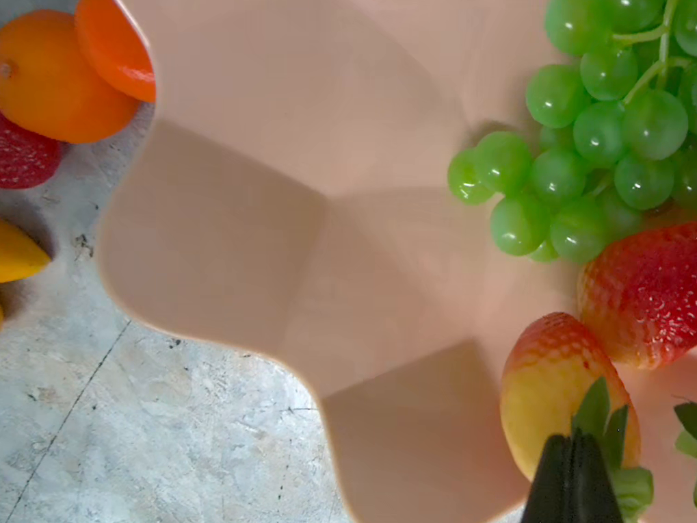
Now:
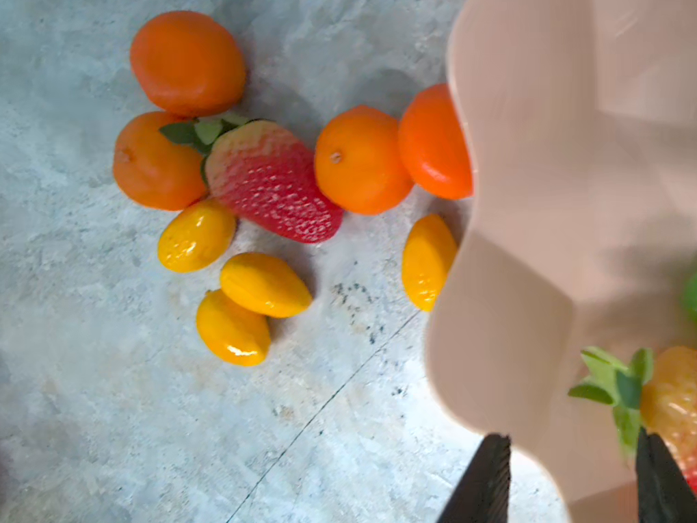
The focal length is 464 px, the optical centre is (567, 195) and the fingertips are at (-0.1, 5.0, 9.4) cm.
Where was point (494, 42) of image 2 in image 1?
out of view
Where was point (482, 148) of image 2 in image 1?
[145, 17]
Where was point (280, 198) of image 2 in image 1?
out of view
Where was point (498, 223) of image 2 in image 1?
[202, 111]
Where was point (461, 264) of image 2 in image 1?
[141, 156]
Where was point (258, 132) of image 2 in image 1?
out of view
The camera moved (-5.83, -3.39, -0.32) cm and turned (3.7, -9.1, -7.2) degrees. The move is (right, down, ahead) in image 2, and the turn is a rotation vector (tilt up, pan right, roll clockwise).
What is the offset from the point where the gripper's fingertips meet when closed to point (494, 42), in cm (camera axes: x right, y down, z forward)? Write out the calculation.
In image 1: out of view, so can't triangulate
Estimated depth ≈ 13.3 cm
Right of the camera ≈ -2.1 cm
Down from the camera ≈ -4.1 cm
From the fingertips = (right, down, depth) − fingertips = (-2.1, -4.1, 13.3) − (-0.1, 5.0, 9.4) = (-2.0, -9.1, 3.9) cm
If I closed now, would that point be between the fingertips? no
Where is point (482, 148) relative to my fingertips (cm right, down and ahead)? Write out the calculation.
In image 1: (145, 17)
Lens distortion: small
Without the rotation = (145, 17) rotated by (-3.7, 9.1, 7.2) degrees = (290, 28)
Disparity in x = 290 − 482 = -192 px
Pixels from centre = 290 − 567 = -277 px
Depth = (focal length × move right − pixels from centre × move ahead) ÷ disparity = (464 × (-5.83) − (-277) × (-0.32)) ÷ (-192) = (-2705.12 − 88.64) ÷ (-192) = -2793.76 ÷ (-192) = 14.6 cm
Right of the camera = (x − centre x) × depth ÷ focal length = (482 − 567) × 14.6 ÷ 464 = -2.7 cm
Down from the camera = (y − centre y) × depth ÷ focal length = (148 − 195) × 14.6 ÷ 464 = -1.5 cm
From the fingertips = (right, down, depth) − fingertips = (-2.7, -1.5, 14.6) − (-0.1, 5.0, 9.4) = (-2.6, -6.5, 5.2) cm
If I closed now, would that point be between the fingertips? no
